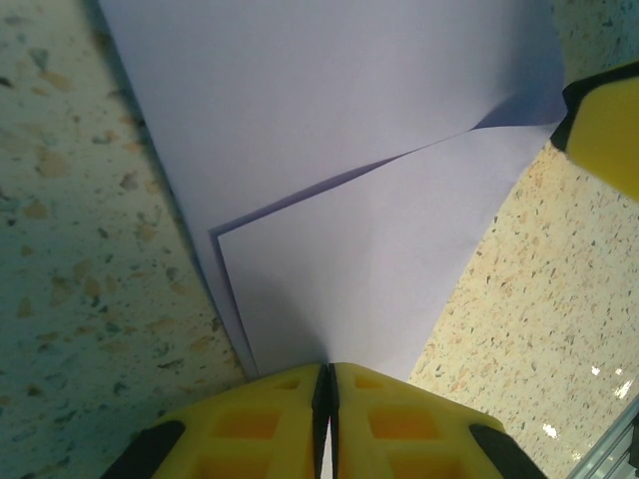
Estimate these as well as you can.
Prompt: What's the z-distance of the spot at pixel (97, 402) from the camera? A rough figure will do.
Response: The spot at pixel (97, 402) sits about 7 centimetres away.

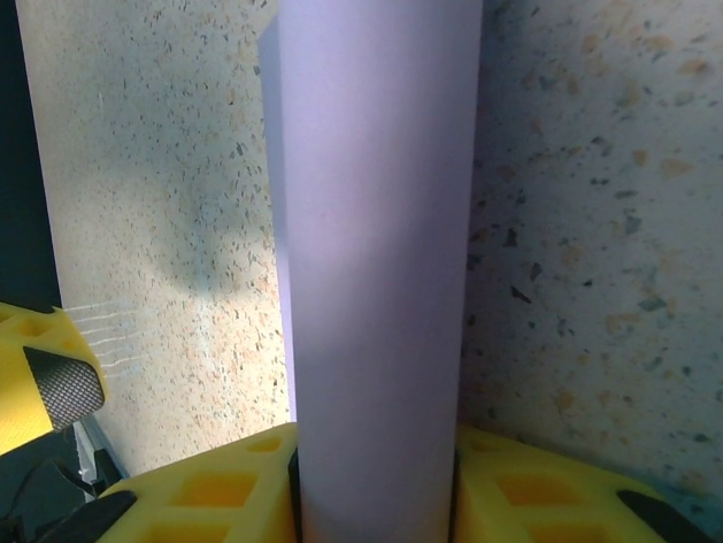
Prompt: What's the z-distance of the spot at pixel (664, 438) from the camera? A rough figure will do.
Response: The spot at pixel (664, 438) sits about 6 centimetres away.

